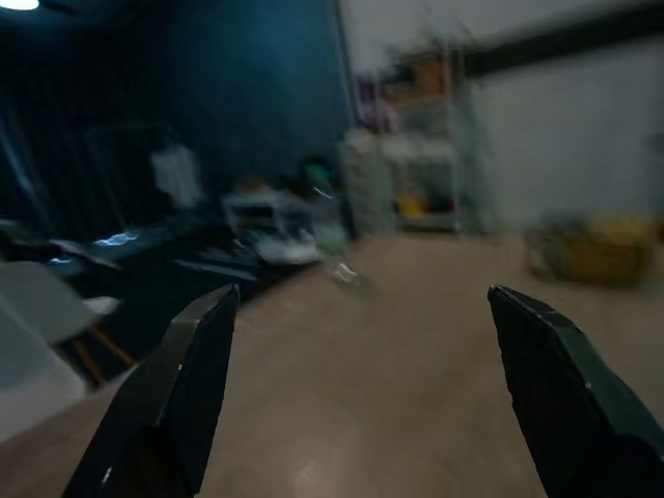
Q1. what is distance of point x=530, y=359 to the camera
Tell me briefly.
A1. Looking through the camera, point x=530, y=359 is about 0.088m away.

Q2. Give the depth of point x=566, y=390 relative to the camera. Tell me briefly.
A2. Point x=566, y=390 sits 0.075m from the camera.

Q3. Please compute the straight-line distance between point x=529, y=350 and point x=520, y=420. Tell me briefly.
A3. The distance from point x=529, y=350 to point x=520, y=420 is 0.016m.

